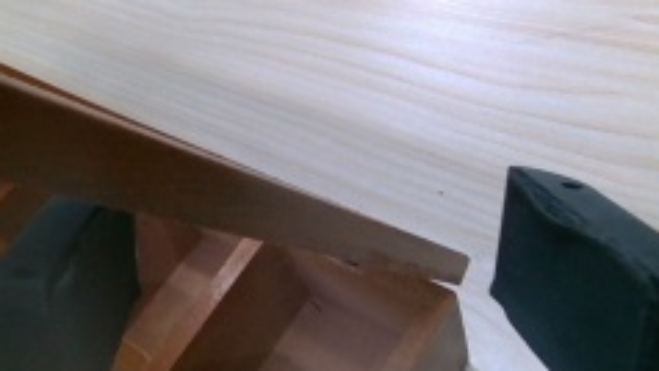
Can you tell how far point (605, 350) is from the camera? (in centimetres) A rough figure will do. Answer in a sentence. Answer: Looking through the camera, point (605, 350) is about 8 centimetres away.
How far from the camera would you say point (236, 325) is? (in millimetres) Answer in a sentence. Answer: Seen from the camera, point (236, 325) lies at a depth of 205 millimetres.
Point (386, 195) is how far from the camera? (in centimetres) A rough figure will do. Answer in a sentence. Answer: The distance between the lens and point (386, 195) is 26 centimetres.
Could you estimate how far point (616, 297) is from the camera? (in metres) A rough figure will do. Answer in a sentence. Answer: The range from the camera to point (616, 297) is 0.08 metres.
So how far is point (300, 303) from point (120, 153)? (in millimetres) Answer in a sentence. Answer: The distance from point (300, 303) to point (120, 153) is 184 millimetres.
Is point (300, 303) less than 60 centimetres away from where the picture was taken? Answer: Yes
